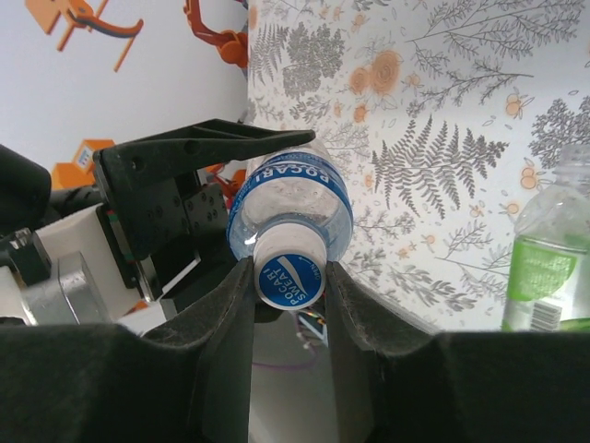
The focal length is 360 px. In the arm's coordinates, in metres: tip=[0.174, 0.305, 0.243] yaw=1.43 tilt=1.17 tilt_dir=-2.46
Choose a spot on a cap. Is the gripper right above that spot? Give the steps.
Cap: at (289, 274)
Where the gripper would land: (292, 266)
Offset right in the image ≈ 0.005 m
Offset up in the image ≈ -0.001 m
Image right, in the arm's axes = (cos(yaw), sin(yaw)) = (cos(1.43), sin(1.43)) = (0.140, 0.990)
Image up, in the arm's axes = (-sin(yaw), cos(yaw)) = (-0.990, 0.140)
Move = offset right * image right + offset up * image up = 0.005 * (0.140, 0.990) + (-0.001) * (-0.990, 0.140) = (0.002, 0.005) m
Goal = tip + move = (0.174, 0.305) + (0.002, 0.005) = (0.176, 0.310) m
Distance to move = sqrt(0.002^2 + 0.005^2) = 0.005 m
Lined up (within 0.02 m)? 0.005 < 0.02, so yes
